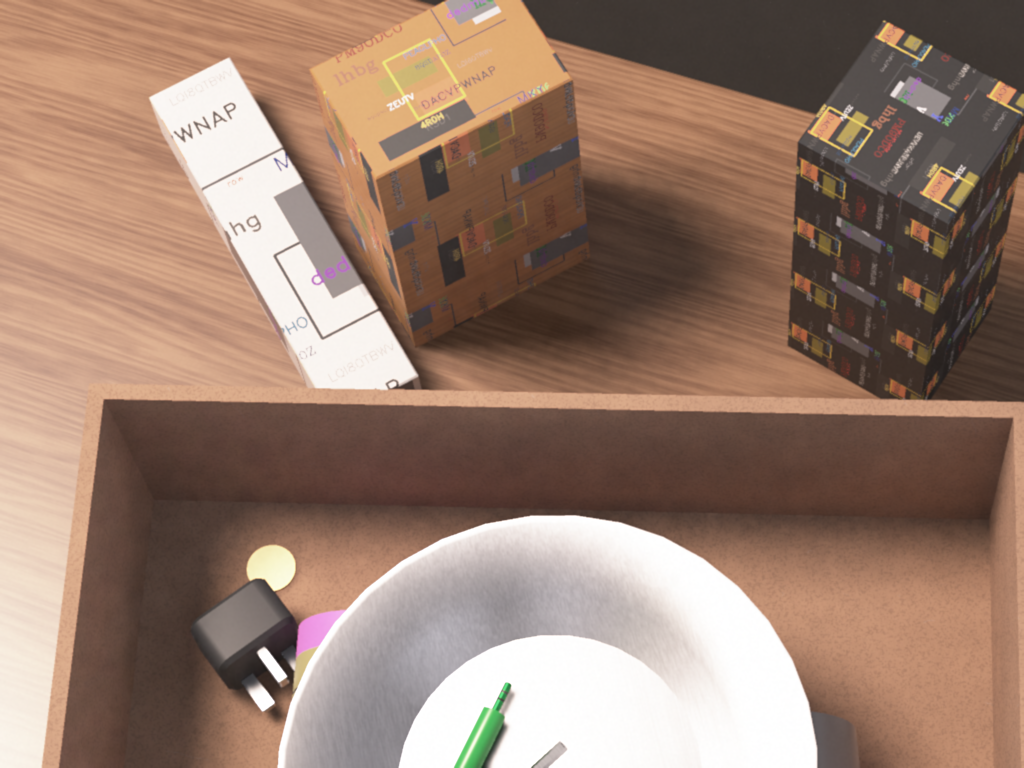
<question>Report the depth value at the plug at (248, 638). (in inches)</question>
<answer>48.7</answer>
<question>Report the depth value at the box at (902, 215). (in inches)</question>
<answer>44.8</answer>
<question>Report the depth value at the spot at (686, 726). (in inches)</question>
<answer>45.7</answer>
